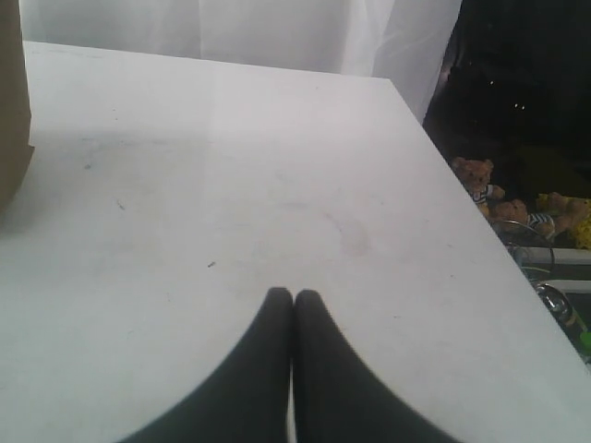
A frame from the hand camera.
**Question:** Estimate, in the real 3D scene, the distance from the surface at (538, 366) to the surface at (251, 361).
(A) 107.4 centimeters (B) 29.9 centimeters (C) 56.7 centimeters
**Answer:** (B) 29.9 centimeters

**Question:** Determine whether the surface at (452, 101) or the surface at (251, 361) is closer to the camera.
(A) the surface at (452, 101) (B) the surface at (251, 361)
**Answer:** (B) the surface at (251, 361)

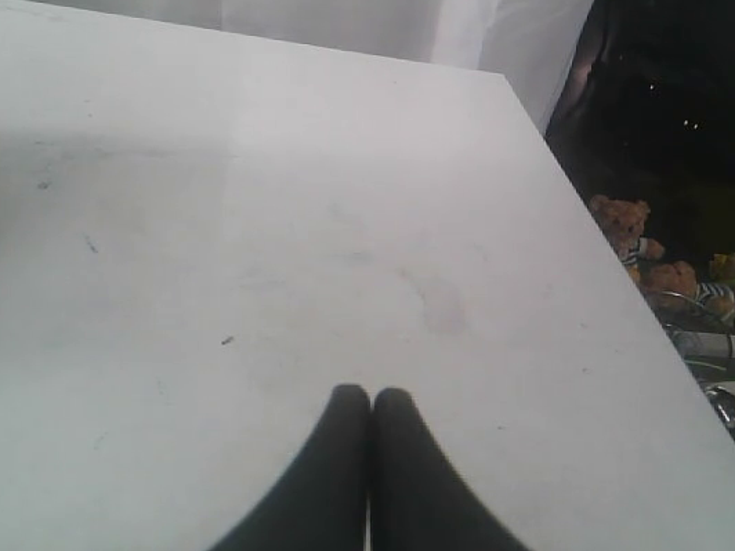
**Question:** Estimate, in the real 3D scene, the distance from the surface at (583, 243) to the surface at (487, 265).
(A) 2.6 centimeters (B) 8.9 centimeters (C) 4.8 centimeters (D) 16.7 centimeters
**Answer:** (B) 8.9 centimeters

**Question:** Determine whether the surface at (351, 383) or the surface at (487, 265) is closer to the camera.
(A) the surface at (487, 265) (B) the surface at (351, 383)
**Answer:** (B) the surface at (351, 383)

